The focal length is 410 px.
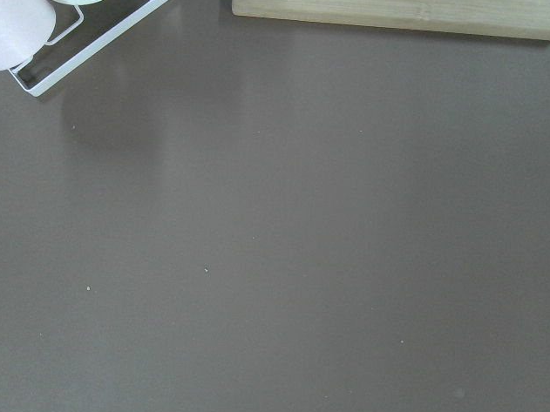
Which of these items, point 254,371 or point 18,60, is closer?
point 18,60

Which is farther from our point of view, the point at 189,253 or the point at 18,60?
the point at 189,253

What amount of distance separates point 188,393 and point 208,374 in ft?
0.08

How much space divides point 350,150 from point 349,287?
0.13m

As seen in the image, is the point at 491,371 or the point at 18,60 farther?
the point at 491,371

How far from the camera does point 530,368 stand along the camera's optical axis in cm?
38.4

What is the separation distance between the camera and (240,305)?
0.38 meters

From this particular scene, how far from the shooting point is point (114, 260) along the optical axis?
37.9 cm

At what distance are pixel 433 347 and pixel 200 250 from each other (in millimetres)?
238

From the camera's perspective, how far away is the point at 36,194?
0.38m

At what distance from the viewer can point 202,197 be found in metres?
0.39

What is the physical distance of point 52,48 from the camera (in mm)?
389

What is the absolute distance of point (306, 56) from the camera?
0.40 metres

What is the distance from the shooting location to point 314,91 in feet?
1.31

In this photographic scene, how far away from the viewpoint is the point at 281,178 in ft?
1.28

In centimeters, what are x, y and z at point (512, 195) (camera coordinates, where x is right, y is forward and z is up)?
(23.3, 39.8, 1.0)

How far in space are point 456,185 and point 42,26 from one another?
378 millimetres

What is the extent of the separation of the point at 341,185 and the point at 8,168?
1.041 ft

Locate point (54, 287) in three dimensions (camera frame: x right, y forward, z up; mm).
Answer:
(-205, 375, -75)

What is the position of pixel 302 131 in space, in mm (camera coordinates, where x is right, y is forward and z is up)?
(27, 396, 73)

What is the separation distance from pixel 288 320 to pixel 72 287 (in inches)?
8.01
